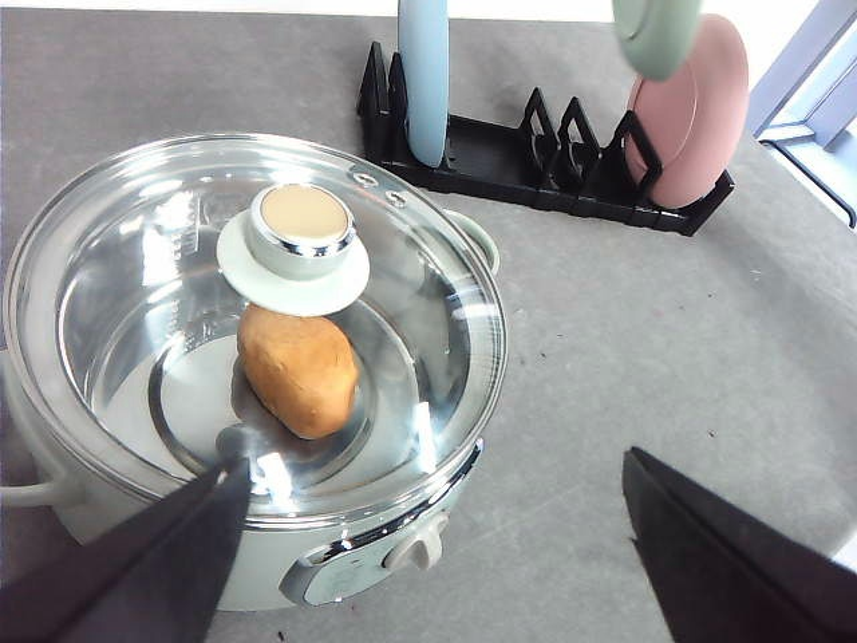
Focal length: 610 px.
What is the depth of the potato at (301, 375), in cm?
35.9
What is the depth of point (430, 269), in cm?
38.8
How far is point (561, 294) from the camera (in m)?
0.604
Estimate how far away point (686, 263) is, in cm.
70.8
